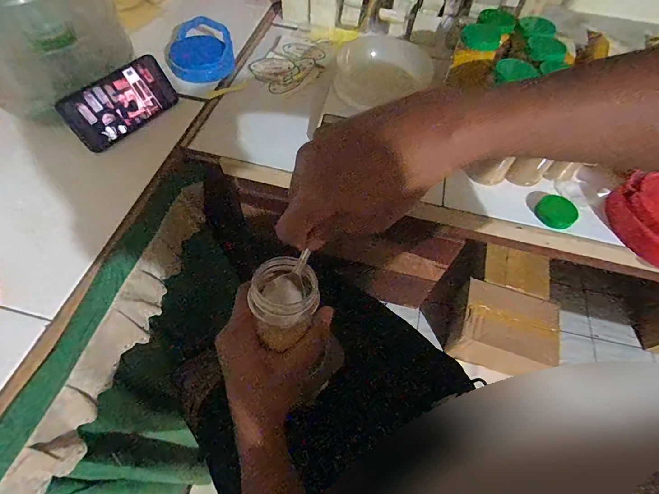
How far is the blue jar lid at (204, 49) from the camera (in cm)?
62.3
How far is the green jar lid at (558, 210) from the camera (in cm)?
51.4
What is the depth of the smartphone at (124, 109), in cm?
53.1
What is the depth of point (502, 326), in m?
1.03
